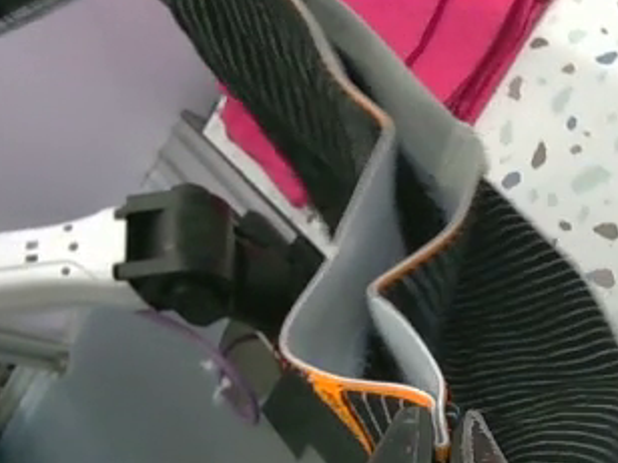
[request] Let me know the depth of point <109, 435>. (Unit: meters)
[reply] 0.814
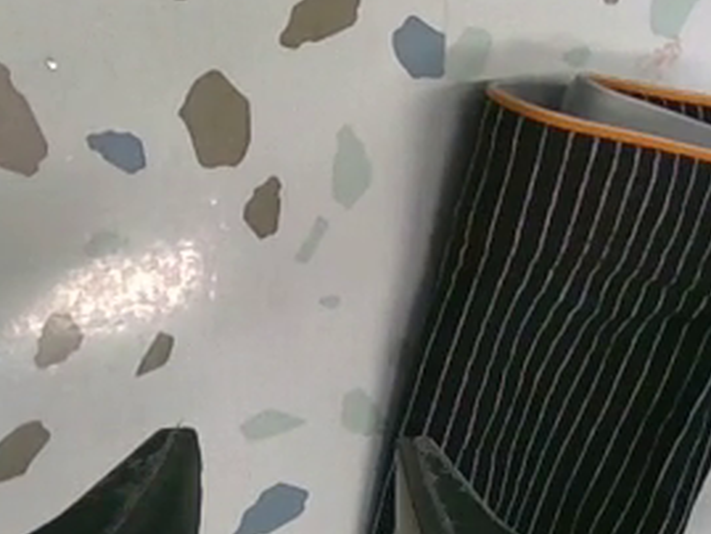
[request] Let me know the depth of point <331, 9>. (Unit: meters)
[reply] 0.209
